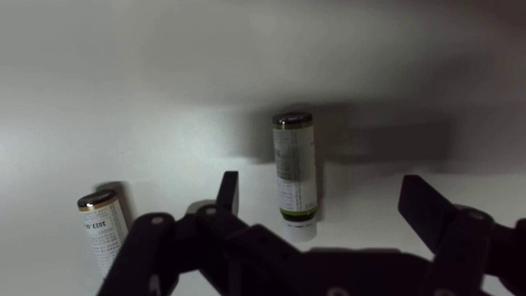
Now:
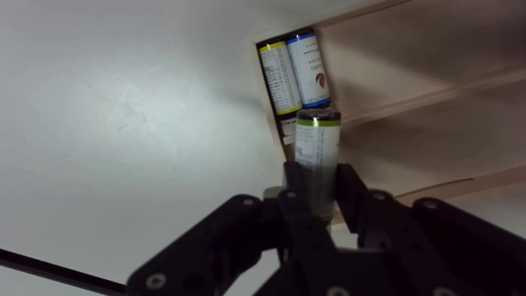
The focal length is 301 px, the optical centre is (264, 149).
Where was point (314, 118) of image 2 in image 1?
moved
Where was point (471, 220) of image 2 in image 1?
on the gripper
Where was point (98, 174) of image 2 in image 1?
out of view
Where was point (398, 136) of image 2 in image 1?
out of view
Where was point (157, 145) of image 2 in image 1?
out of view
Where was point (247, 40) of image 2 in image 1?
out of view
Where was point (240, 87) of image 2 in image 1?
out of view
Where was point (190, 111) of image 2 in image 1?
out of view
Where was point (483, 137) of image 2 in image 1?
out of view
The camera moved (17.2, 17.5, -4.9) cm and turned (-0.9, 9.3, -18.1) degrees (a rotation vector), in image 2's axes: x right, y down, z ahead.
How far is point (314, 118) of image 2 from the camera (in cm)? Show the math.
Same point in image 1: it moved, so can't triangulate
Estimated depth ≈ 16.0 cm
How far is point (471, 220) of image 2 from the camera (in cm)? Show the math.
Same point in image 1: it moves with the camera, so can't triangulate
Estimated depth ≈ 11.1 cm
